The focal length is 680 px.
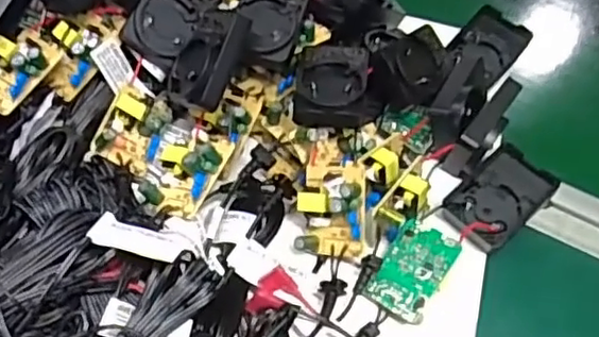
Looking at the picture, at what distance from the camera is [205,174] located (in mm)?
362

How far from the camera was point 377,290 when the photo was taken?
373mm

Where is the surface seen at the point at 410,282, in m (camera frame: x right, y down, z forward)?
(0.059, 0.061, 0.370)

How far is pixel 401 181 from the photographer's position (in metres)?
0.38

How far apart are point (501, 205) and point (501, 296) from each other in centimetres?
5.3

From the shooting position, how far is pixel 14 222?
0.35 meters

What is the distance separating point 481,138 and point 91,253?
0.22m

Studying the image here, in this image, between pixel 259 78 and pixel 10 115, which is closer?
pixel 10 115

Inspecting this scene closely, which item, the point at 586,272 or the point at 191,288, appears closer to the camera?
the point at 191,288

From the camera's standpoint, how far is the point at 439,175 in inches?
16.44

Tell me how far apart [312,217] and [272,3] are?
5.07 inches

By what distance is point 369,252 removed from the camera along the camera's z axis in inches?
14.70

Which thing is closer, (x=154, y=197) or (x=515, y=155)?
(x=154, y=197)

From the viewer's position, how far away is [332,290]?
1.195 ft

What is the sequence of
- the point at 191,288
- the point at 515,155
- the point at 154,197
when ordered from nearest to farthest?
the point at 191,288, the point at 154,197, the point at 515,155

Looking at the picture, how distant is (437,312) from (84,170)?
21.2 centimetres

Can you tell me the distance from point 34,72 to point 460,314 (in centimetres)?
27.7

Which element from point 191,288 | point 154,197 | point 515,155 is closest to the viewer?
point 191,288

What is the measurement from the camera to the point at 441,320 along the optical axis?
14.91 inches

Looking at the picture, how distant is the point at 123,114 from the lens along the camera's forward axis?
389 mm

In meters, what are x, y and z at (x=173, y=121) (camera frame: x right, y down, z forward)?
(-0.078, -0.029, 0.420)

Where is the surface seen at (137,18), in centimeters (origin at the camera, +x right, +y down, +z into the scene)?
(-9.4, -8.7, 38.9)

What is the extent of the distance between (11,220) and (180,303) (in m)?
0.10
